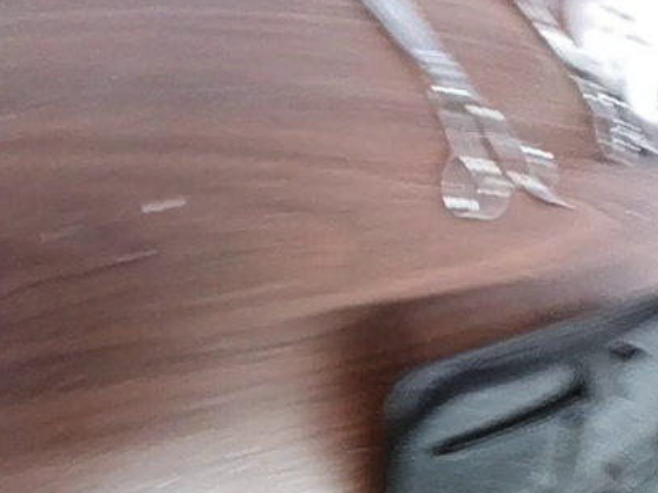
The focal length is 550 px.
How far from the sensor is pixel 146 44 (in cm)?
20.0

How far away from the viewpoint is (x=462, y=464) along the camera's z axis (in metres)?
0.194

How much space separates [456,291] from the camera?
23.5 cm

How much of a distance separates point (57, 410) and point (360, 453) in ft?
0.374

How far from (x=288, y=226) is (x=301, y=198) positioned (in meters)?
0.013

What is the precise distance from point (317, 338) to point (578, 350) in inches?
4.39

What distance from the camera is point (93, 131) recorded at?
18.6cm

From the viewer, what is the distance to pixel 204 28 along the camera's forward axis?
0.212 m

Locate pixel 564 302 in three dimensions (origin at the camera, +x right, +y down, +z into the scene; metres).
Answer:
(0.120, 0.027, 0.263)

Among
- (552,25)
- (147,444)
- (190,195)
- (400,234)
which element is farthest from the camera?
(552,25)

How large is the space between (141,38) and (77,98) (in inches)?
1.45

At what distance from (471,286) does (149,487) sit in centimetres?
15.7

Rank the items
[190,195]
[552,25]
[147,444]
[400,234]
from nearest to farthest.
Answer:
[147,444] → [190,195] → [400,234] → [552,25]

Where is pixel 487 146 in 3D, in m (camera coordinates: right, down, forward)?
(0.078, -0.049, 0.260)

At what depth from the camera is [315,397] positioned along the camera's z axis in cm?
20.0

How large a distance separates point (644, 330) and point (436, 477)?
13.4 cm

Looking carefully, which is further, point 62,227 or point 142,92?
point 142,92

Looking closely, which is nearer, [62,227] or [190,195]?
[62,227]

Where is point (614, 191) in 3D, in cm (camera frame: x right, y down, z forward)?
(17.1, -3.5, 29.9)

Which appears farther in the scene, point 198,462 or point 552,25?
point 552,25

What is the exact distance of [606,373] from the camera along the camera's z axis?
0.751 feet

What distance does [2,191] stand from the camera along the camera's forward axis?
0.168m

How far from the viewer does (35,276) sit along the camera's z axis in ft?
0.551
